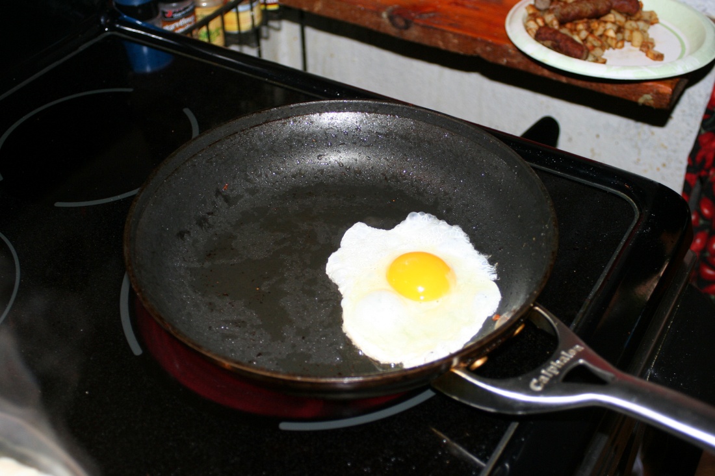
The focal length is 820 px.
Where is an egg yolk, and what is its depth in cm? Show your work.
Pixel: (420, 276)
Opposite edges: (387, 271), (453, 281)
Apparent size = sqrt((453 - 387)**2 + (281 - 271)**2) = 67 px
True size ~ 4.2 cm
Depth = focal length * true size / apparent size = 820 * 4.2 / 67 = 51.4 cm
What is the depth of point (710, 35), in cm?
75.2
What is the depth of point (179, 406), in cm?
45.9
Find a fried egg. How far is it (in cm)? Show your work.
Pixel: (413, 289)
Opposite edges: (328, 275), (500, 299)
Apparent size = sqrt((500 - 328)**2 + (299 - 275)**2) = 174 px
True size ~ 10.9 cm
Depth = focal length * true size / apparent size = 820 * 10.9 / 174 = 51.4 cm
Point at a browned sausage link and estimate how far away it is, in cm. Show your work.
Pixel: (560, 43)
Opposite edges: (536, 31), (587, 55)
Apparent size = sqrt((587 - 536)**2 + (55 - 31)**2) = 56 px
True size ~ 5.2 cm
Depth = focal length * true size / apparent size = 820 * 5.2 / 56 = 76.1 cm
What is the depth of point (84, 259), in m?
0.539
